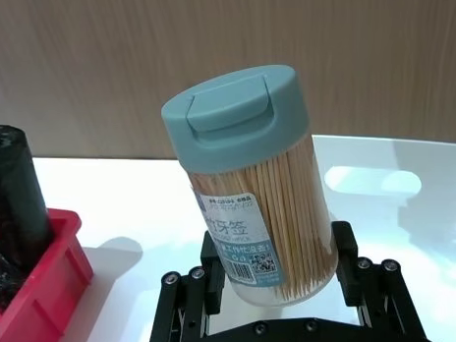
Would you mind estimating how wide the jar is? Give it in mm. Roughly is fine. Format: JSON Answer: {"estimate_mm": 40}
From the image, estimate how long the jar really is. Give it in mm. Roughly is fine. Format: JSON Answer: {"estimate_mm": 82}
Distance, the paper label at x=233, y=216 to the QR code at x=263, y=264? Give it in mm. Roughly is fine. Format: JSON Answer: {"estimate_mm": 21}
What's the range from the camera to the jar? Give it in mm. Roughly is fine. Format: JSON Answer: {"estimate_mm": 108}
